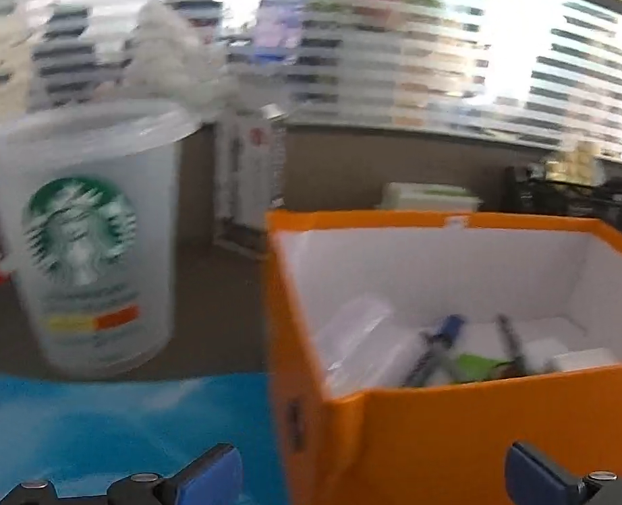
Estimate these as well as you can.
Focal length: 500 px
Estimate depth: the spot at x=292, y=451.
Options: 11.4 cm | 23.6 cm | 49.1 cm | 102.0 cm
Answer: 23.6 cm
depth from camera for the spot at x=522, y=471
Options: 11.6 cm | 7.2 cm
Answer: 11.6 cm
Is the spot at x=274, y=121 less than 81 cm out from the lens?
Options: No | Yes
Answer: Yes
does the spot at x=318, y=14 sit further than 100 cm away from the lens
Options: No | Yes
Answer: No
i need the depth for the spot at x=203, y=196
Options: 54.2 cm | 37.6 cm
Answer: 54.2 cm
